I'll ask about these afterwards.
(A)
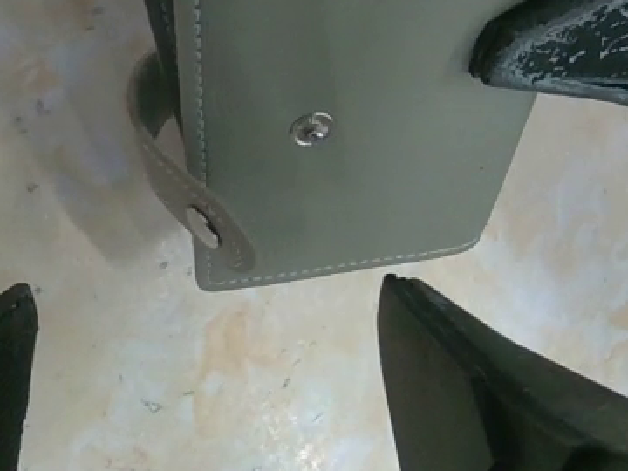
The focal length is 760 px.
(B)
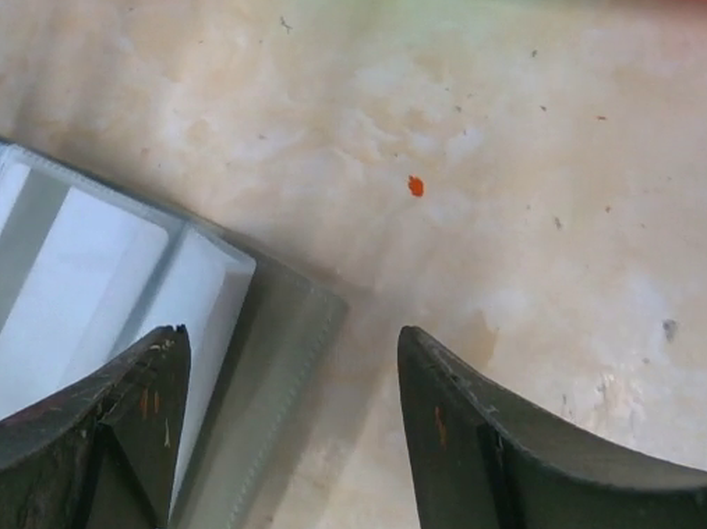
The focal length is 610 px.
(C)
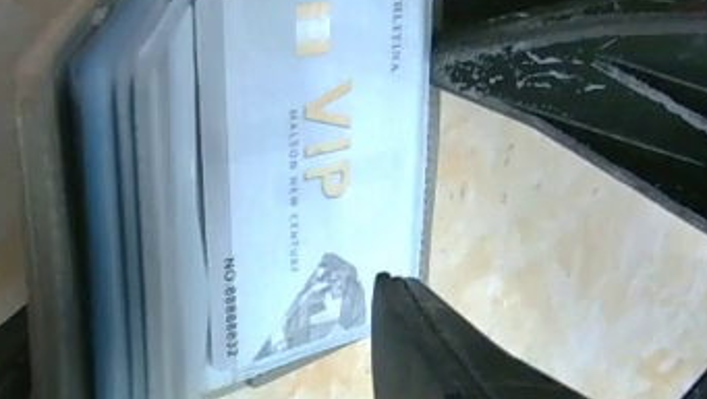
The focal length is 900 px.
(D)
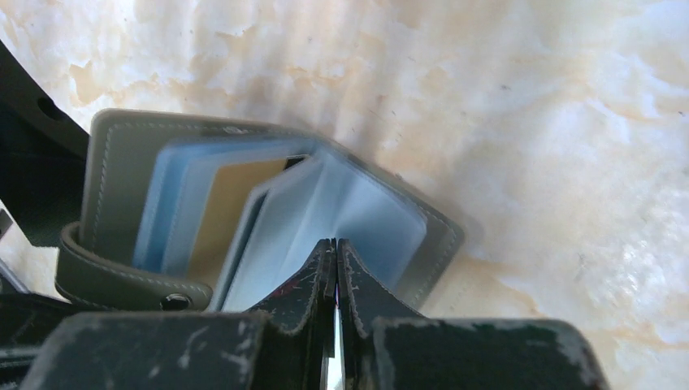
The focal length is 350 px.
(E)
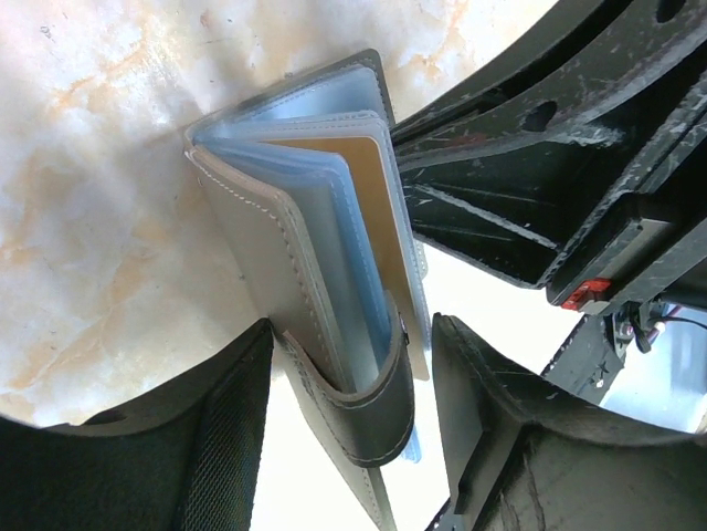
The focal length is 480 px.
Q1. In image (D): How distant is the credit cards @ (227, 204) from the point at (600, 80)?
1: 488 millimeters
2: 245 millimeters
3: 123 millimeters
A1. 3: 123 millimeters

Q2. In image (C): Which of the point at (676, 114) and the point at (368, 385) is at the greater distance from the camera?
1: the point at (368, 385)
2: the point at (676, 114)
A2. 1: the point at (368, 385)

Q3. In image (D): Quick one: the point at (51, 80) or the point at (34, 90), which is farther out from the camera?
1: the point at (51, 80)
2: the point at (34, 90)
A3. 1: the point at (51, 80)

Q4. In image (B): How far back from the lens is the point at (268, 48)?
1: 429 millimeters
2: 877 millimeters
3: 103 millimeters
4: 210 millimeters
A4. 4: 210 millimeters

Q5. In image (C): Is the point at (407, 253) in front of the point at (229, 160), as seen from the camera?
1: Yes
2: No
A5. 2: No

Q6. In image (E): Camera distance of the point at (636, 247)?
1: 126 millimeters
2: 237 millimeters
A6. 1: 126 millimeters

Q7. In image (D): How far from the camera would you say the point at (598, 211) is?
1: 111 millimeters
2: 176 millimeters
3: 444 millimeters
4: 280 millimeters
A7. 1: 111 millimeters

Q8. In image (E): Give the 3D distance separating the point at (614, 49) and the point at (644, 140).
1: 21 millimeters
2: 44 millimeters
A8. 1: 21 millimeters

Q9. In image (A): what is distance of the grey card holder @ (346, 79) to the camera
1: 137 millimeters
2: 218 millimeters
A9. 1: 137 millimeters

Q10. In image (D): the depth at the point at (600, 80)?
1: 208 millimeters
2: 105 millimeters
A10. 2: 105 millimeters

